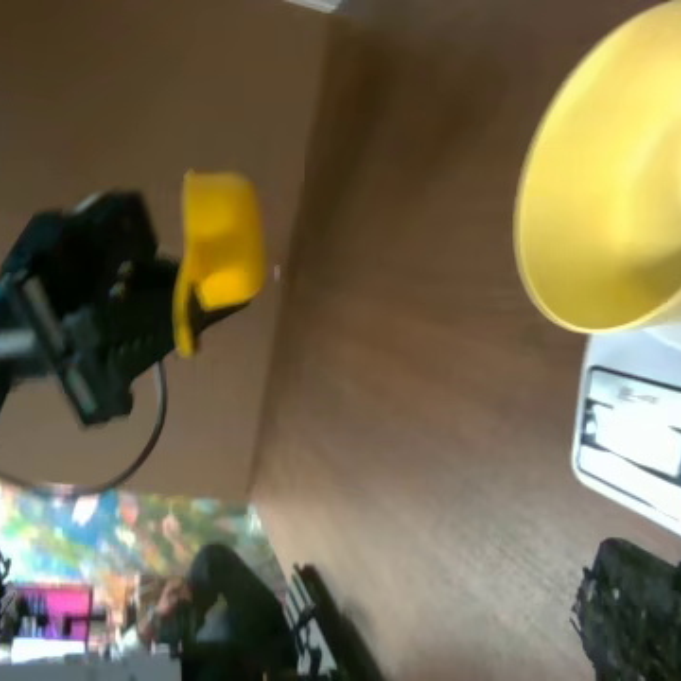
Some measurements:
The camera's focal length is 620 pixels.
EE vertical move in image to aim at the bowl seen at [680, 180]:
Up.
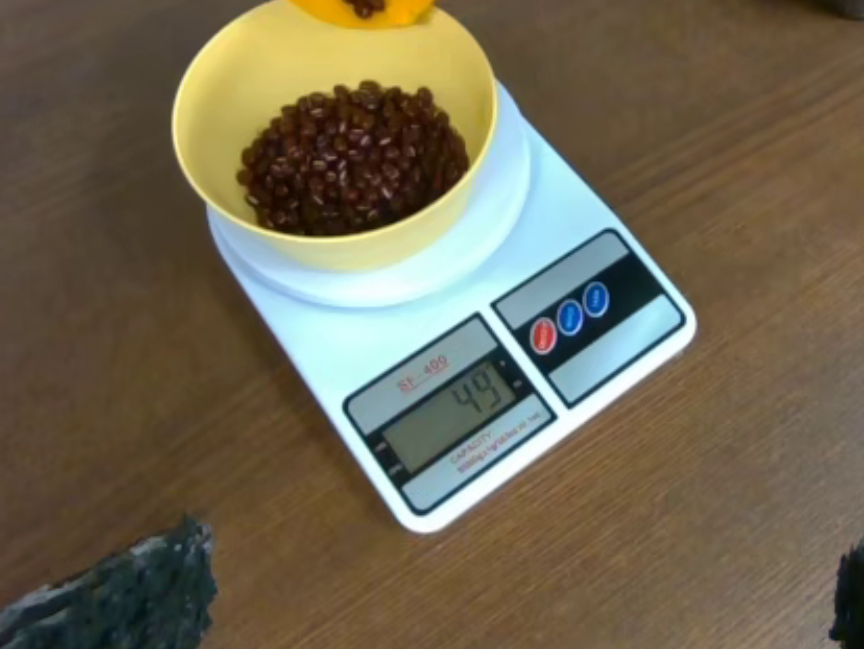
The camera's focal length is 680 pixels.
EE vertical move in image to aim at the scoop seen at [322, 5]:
Up.
